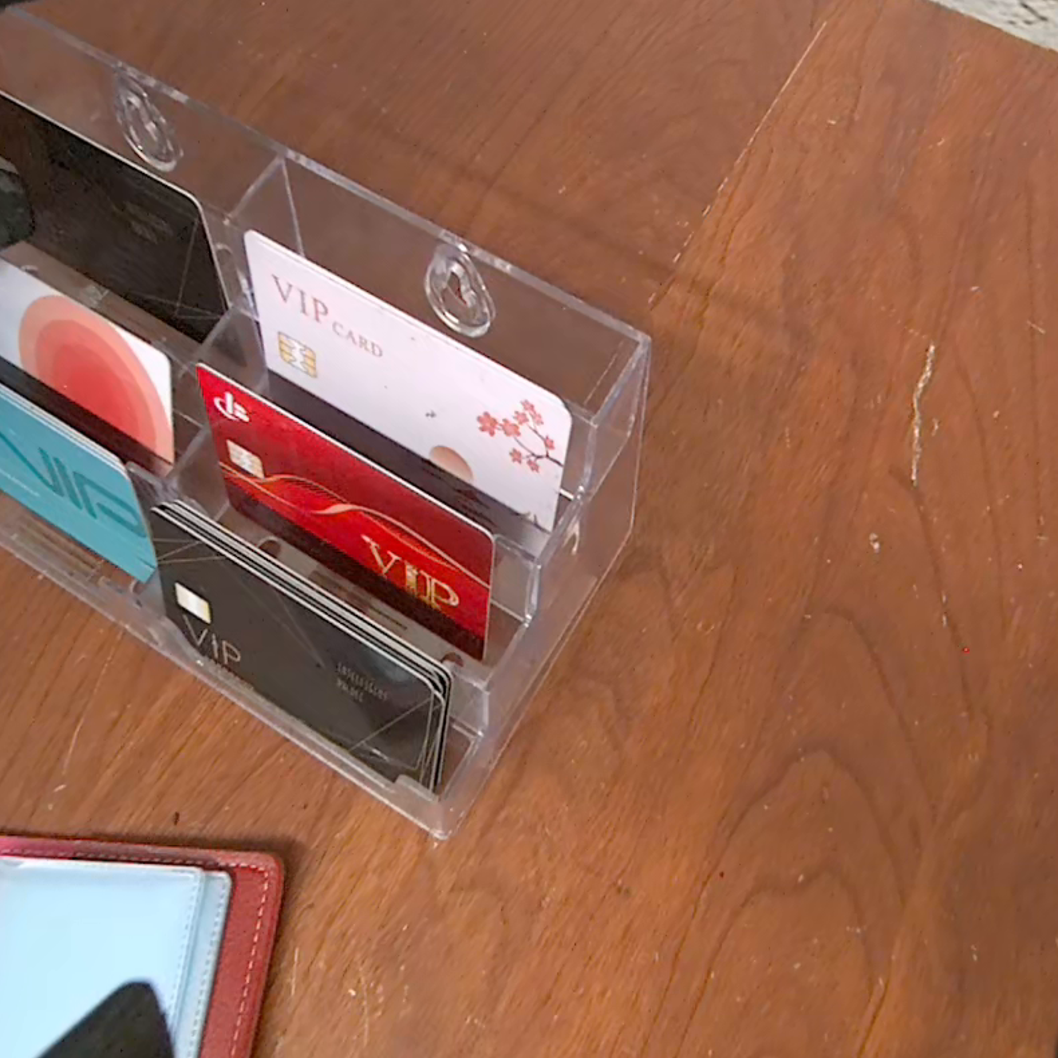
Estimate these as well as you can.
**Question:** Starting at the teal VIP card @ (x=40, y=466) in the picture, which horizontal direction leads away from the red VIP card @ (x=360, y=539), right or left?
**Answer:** left

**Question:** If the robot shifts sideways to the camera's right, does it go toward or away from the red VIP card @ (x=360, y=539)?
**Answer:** away from

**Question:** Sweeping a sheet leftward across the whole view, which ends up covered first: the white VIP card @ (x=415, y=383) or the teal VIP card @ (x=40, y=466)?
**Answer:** the white VIP card

